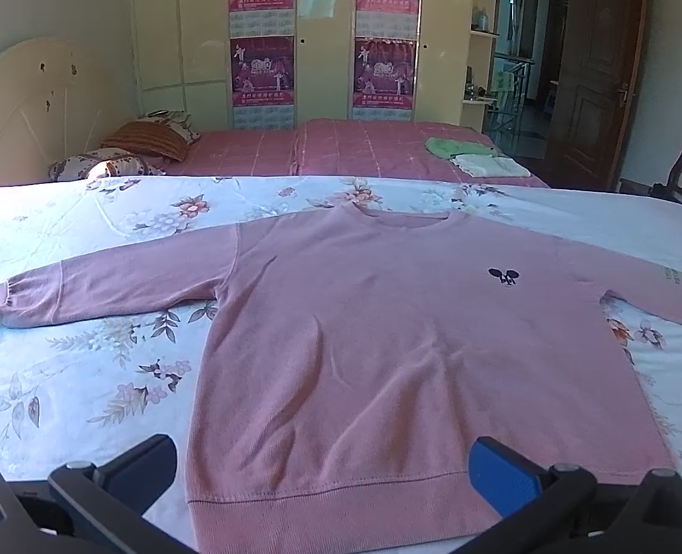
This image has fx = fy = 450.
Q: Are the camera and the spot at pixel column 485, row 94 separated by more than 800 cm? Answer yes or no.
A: no
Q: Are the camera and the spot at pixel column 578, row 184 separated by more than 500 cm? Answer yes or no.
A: no
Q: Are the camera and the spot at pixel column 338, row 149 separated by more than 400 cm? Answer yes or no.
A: no
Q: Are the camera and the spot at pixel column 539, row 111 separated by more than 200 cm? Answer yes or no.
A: yes
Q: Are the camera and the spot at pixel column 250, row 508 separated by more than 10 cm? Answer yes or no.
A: yes
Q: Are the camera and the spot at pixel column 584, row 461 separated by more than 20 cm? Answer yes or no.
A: yes
